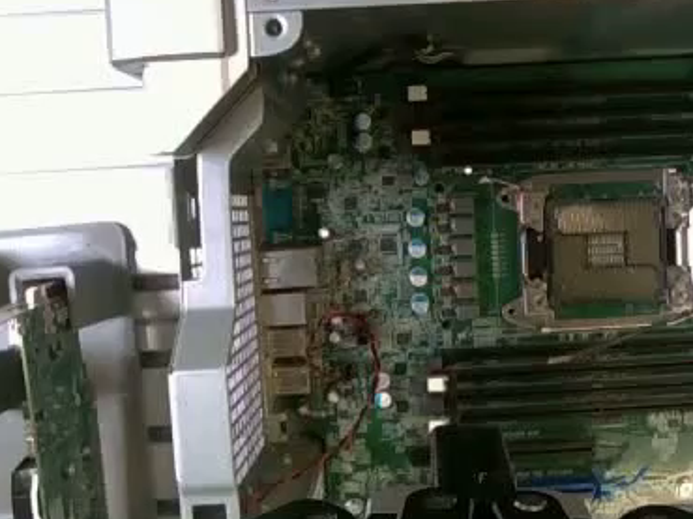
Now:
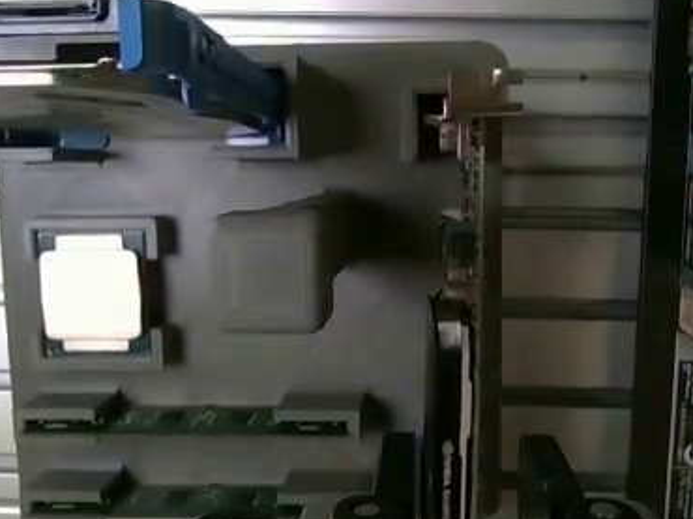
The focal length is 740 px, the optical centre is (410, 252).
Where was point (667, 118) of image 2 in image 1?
hidden
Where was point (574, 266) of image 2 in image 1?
hidden
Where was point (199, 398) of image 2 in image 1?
out of view
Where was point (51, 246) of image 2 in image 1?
out of view
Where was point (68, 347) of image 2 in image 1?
out of view
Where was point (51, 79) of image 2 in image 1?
out of view
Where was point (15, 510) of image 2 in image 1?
out of view
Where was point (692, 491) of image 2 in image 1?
out of view
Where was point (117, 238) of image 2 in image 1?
out of view
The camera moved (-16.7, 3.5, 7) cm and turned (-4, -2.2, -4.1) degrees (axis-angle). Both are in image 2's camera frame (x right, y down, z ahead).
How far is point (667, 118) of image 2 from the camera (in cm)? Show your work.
Same point in image 1: hidden, so can't triangulate
Estimated depth ≈ 29.2 cm
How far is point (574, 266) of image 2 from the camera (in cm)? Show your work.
Same point in image 1: hidden, so can't triangulate
Estimated depth ≈ 32.0 cm
